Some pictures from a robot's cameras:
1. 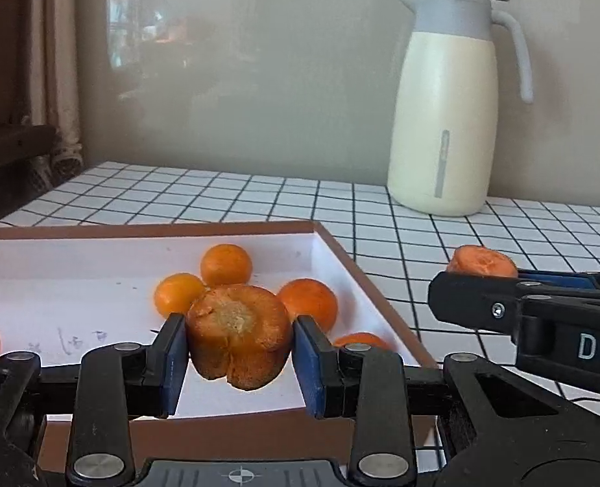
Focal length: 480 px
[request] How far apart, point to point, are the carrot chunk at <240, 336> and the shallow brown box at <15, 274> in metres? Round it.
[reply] The distance of the carrot chunk at <240, 336> from the shallow brown box at <15, 274> is about 0.29 m.
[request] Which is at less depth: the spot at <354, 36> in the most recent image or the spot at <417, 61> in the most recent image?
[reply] Between the spot at <354, 36> in the most recent image and the spot at <417, 61> in the most recent image, the one more in the foreground is the spot at <417, 61> in the most recent image.
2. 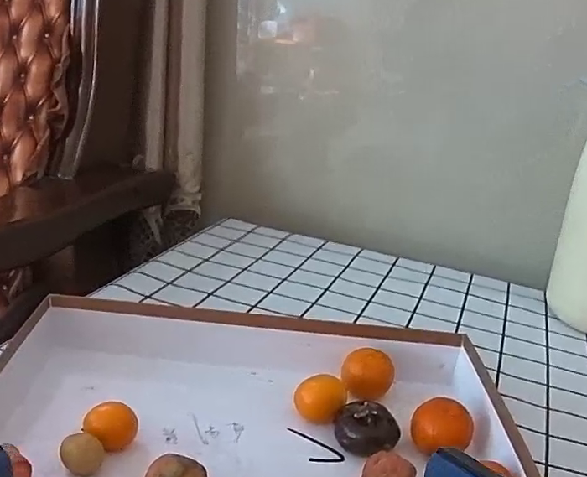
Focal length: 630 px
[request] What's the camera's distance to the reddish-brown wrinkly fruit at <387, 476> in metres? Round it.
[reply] Judging by eye, the reddish-brown wrinkly fruit at <387, 476> is 0.34 m from the camera.
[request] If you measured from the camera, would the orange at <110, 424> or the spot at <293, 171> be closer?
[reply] Between the orange at <110, 424> and the spot at <293, 171>, the one that comes first in depth is the orange at <110, 424>.
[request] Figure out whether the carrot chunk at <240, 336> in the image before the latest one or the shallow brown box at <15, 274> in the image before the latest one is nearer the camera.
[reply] Of the shallow brown box at <15, 274> in the image before the latest one and the carrot chunk at <240, 336> in the image before the latest one, the one in front from the camera's view is the carrot chunk.
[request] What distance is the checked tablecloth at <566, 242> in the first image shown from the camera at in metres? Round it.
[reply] In camera coordinates, the checked tablecloth at <566, 242> in the first image shown has a depth of 0.52 m.
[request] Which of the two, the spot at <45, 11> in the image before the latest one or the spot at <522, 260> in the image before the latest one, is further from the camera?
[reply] Given the spot at <45, 11> in the image before the latest one and the spot at <522, 260> in the image before the latest one, the farther one from the lens is the spot at <45, 11> in the image before the latest one.
